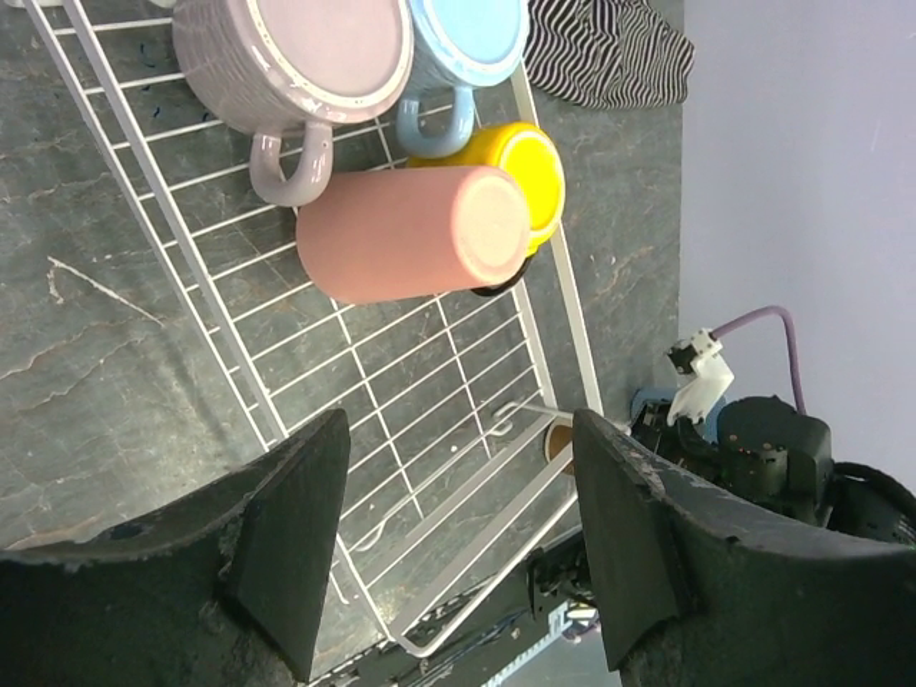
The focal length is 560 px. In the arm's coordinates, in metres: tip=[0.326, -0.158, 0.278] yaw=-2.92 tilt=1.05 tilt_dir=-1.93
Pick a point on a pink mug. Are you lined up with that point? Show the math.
Pink mug: pixel (392, 235)
Where the gripper would land if lowered vertically: (161, 353)
Error right in the image ≈ 0.078 m
Error up in the image ≈ 0.065 m
Image right, in the arm's axes = (cos(yaw), sin(yaw)) = (cos(-2.92), sin(-2.92)) = (-0.976, -0.220)
Image up, in the arm's axes = (-sin(yaw), cos(yaw)) = (0.220, -0.976)
Move = error right * image right + error up * image up = 0.078 * (-0.976, -0.220) + 0.065 * (0.220, -0.976) = (-0.062, -0.081) m
New position = tip + move = (0.326, -0.158) + (-0.062, -0.081) = (0.264, -0.239) m
Distance to move = sqrt((-0.062)^2 + (-0.081)^2) = 0.102 m
Lined up (within 0.02 m)? 0.102 >= 0.02, so no
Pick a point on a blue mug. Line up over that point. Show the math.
Blue mug: pixel (468, 46)
Where the gripper would land if lowered vertically: (161, 353)
Error right in the image ≈ 0.132 m
Error up in the image ≈ 0.178 m
Image right, in the arm's axes = (cos(yaw), sin(yaw)) = (cos(-2.92), sin(-2.92)) = (-0.976, -0.220)
Image up, in the arm's axes = (-sin(yaw), cos(yaw)) = (0.220, -0.976)
Move = error right * image right + error up * image up = 0.132 * (-0.976, -0.220) + 0.178 * (0.220, -0.976) = (-0.090, -0.203) m
New position = tip + move = (0.326, -0.158) + (-0.090, -0.203) = (0.236, -0.361) m
Distance to move = sqrt((-0.090)^2 + (-0.203)^2) = 0.222 m
Lined up already (within 0.02 m)? 0.222 >= 0.02, so no
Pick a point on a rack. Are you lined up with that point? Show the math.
Rack: pixel (440, 378)
Where the gripper would land if lowered vertically: (161, 353)
Error right in the image ≈ 0.230 m
Error up in the image ≈ -0.038 m
Image right, in the arm's axes = (cos(yaw), sin(yaw)) = (cos(-2.92), sin(-2.92)) = (-0.976, -0.220)
Image up, in the arm's axes = (-sin(yaw), cos(yaw)) = (0.220, -0.976)
Move = error right * image right + error up * image up = 0.230 * (-0.976, -0.220) + (-0.038) * (0.220, -0.976) = (-0.233, -0.014) m
New position = tip + move = (0.326, -0.158) + (-0.233, -0.014) = (0.093, -0.172) m
Distance to move = sqrt((-0.233)^2 + (-0.014)^2) = 0.233 m
Lined up (within 0.02 m)? 0.233 >= 0.02, so no
